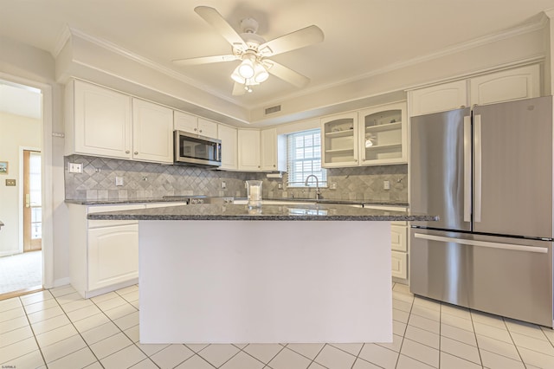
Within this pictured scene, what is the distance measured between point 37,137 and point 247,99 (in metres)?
3.87

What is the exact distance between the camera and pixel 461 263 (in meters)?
2.15

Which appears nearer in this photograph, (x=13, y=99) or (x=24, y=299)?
(x=24, y=299)

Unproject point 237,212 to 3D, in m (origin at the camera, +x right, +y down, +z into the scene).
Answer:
(-0.22, 0.16, 1.41)

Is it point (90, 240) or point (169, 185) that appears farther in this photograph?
point (169, 185)

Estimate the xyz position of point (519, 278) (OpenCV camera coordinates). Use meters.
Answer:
(1.89, 0.73, 1.93)

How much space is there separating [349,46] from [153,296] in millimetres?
2776

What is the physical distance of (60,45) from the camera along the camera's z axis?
2.41m

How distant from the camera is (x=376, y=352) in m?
1.56

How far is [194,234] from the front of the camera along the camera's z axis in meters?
1.65

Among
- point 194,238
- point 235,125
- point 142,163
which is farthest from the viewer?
point 235,125

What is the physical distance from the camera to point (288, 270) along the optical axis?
1.65 meters

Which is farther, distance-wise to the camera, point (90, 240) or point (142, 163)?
point (142, 163)

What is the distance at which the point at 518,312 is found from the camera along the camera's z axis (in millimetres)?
1918

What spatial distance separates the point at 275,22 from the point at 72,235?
2.93 m

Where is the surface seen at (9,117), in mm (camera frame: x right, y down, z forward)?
(-4422, -1107, 4090)

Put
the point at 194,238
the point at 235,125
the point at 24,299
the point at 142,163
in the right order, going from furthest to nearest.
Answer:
the point at 235,125
the point at 142,163
the point at 24,299
the point at 194,238

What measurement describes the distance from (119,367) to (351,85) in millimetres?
3457

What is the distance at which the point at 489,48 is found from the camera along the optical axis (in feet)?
7.60

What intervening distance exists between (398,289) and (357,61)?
8.28ft

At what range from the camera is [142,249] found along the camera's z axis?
1.64 metres

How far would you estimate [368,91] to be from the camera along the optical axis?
9.94 feet

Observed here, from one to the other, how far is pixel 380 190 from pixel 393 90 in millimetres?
1309
